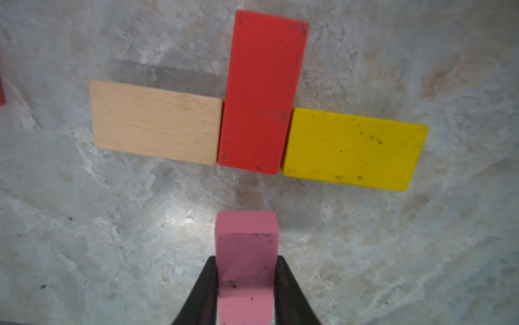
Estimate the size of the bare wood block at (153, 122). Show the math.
True span ≈ 5.9 cm
Edges: (92, 113), (219, 132)
Span in pixels = √((219 - 92)² + (132 - 113)²) = 128 px
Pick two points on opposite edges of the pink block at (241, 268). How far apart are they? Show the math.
True span ≈ 2.6 cm
Edges: (217, 268), (275, 268)
Span in pixels = 275 - 217 = 58 px
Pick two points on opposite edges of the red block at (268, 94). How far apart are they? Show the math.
True span ≈ 3.0 cm
Edges: (227, 86), (293, 99)
Span in pixels = √((293 - 227)² + (99 - 86)²) = 67 px
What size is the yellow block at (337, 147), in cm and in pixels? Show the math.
True span ≈ 6.3 cm
Edges: (287, 141), (418, 159)
Span in pixels = √((418 - 287)² + (159 - 141)²) = 132 px
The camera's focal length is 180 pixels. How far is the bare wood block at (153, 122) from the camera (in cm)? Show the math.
Distance from the camera = focal length · true span / span in pixels = 180 · 5.9 / 128 = 8.3 cm
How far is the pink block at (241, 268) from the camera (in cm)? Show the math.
Distance from the camera = focal length · true span / span in pixels = 180 · 2.6 / 58 = 8.1 cm
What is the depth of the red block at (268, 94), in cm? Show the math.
Distance from the camera = focal length · true span / span in pixels = 180 · 3.0 / 67 = 8.1 cm
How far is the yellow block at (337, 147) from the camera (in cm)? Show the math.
Distance from the camera = focal length · true span / span in pixels = 180 · 6.3 / 132 = 8.6 cm
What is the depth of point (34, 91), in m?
0.095
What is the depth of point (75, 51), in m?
0.090
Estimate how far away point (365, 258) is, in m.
0.118
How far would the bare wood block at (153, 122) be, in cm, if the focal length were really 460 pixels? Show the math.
Distance from the camera = focal length · true span / span in pixels = 460 · 5.9 / 128 = 21.2 cm
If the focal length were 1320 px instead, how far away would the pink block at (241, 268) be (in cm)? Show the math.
Distance from the camera = focal length · true span / span in pixels = 1320 · 2.6 / 58 = 59.2 cm
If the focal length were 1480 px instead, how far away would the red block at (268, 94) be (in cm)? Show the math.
Distance from the camera = focal length · true span / span in pixels = 1480 · 3.0 / 67 = 66.3 cm
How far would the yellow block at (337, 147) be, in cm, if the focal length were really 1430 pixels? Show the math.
Distance from the camera = focal length · true span / span in pixels = 1430 · 6.3 / 132 = 68.2 cm
